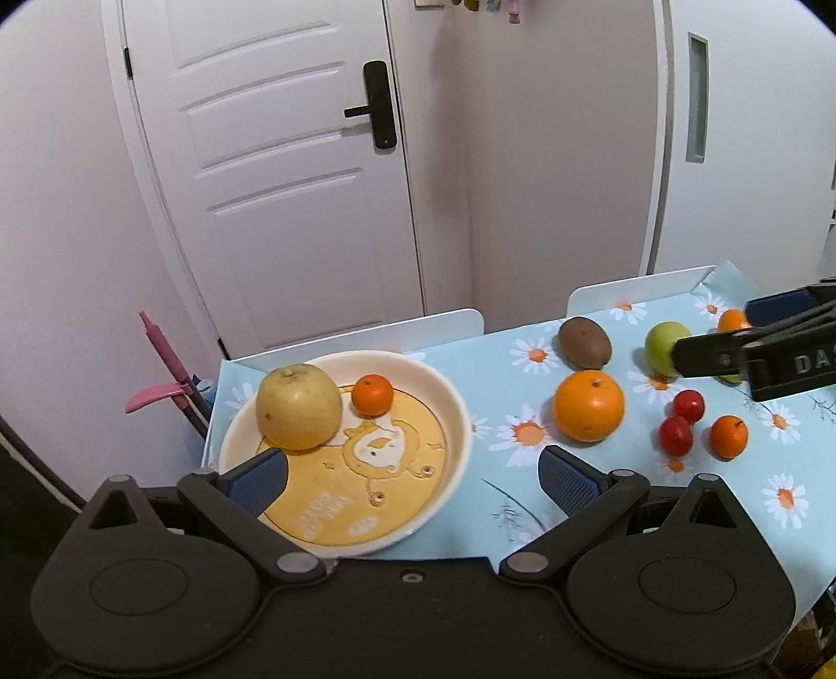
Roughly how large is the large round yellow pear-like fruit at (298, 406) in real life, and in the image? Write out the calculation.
Actual span ≈ 7.0 cm
Opposite edges: (295, 364), (302, 450)
Span in pixels = √((302 - 295)² + (450 - 364)²) = 86 px
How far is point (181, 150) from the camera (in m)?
0.877
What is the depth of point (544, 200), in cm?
73.5
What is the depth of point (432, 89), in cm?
93.5
